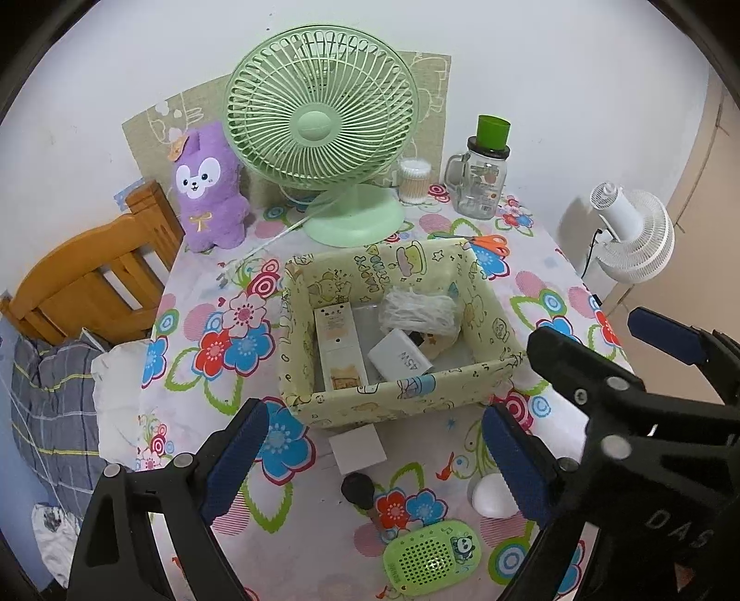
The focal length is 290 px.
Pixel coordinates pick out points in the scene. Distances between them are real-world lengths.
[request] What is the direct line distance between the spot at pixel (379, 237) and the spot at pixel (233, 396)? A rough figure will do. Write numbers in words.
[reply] three hundred twelve millimetres
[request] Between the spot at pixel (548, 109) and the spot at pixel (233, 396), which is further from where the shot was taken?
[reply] the spot at pixel (548, 109)
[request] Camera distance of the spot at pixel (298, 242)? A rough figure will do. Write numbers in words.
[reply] four hundred forty-two millimetres
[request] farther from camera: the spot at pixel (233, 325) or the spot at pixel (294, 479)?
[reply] the spot at pixel (233, 325)
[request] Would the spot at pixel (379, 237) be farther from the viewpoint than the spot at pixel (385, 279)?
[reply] yes
